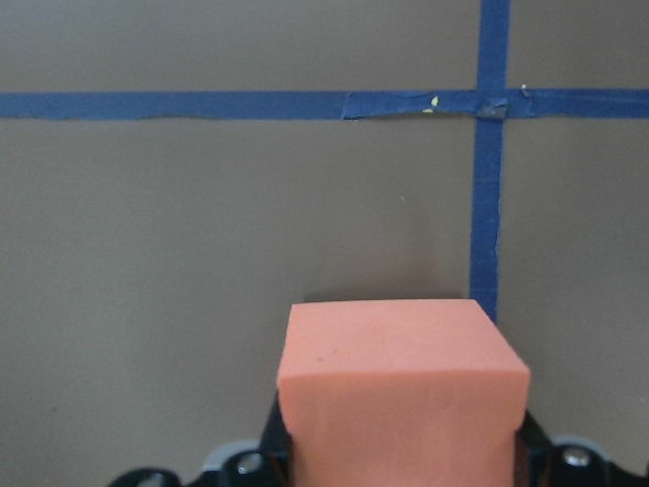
> Is the orange block less than 8 cm from the gripper's fingertips? Return a boolean.
True
